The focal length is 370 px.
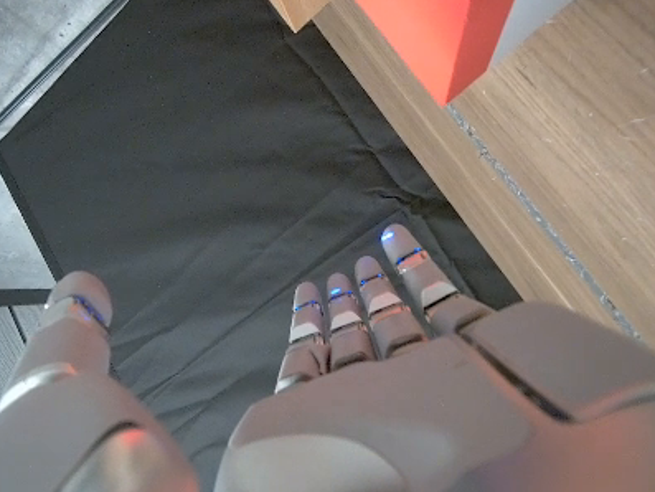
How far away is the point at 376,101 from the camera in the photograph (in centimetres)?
66.0

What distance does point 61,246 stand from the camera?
86.9 cm

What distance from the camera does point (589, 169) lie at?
26.5 centimetres

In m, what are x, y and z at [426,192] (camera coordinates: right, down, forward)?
(0.172, -0.085, 0.675)

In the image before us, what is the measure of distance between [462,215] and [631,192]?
0.389m

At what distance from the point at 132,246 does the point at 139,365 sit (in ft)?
0.841

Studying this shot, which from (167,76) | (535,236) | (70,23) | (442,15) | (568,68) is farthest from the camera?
(70,23)

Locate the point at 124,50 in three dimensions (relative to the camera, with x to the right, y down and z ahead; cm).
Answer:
(-47.9, -42.0, 84.9)

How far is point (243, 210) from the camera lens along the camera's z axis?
760mm

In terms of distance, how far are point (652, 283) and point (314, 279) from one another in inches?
20.09

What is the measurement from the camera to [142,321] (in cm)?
81.0

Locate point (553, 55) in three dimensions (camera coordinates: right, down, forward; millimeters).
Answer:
(128, -99, 229)

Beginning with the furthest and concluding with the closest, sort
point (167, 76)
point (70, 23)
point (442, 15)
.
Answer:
1. point (70, 23)
2. point (167, 76)
3. point (442, 15)

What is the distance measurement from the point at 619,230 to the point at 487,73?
14.0cm

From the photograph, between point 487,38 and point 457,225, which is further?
point 457,225

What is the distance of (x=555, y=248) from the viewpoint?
392 mm

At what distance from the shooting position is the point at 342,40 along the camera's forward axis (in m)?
0.608

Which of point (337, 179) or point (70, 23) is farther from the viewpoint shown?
point (70, 23)

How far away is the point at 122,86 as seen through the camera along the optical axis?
84.3 centimetres

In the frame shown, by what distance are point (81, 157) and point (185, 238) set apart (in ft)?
1.140

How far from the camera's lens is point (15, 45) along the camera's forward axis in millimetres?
866

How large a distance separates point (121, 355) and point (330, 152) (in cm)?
64.8

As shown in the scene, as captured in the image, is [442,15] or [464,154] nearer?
[442,15]
